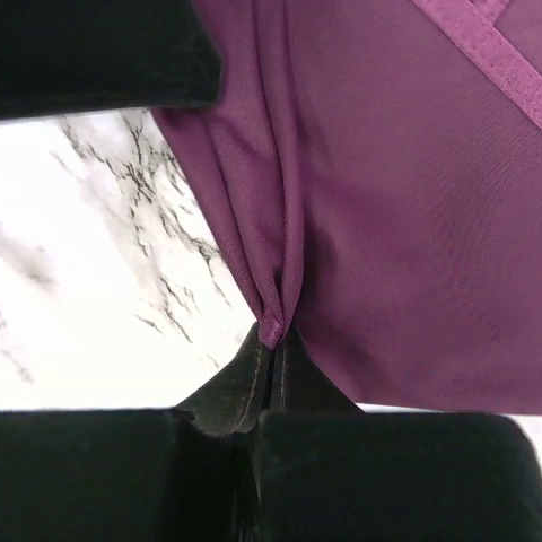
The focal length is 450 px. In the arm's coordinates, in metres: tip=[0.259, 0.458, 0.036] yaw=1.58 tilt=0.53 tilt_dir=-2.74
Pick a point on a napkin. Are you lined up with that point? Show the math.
Napkin: at (276, 316)
Going straight down, the gripper lands at: (287, 312)
Error right in the image ≈ 0.003 m
Error up in the image ≈ 0.013 m
Image right, in the arm's axes = (cos(yaw), sin(yaw)) = (cos(1.58), sin(1.58)) = (-0.009, 1.000)
Image up, in the arm's axes = (-sin(yaw), cos(yaw)) = (-1.000, -0.009)
Move = error right * image right + error up * image up = 0.003 * (-0.009, 1.000) + 0.013 * (-1.000, -0.009) = (-0.013, 0.003) m
New position = tip + move = (0.259, 0.458) + (-0.013, 0.003) = (0.246, 0.461) m
Length of the move = sqrt((-0.013)^2 + 0.003^2) = 0.013 m
Lined up (within 0.02 m)? 0.013 < 0.02, so yes
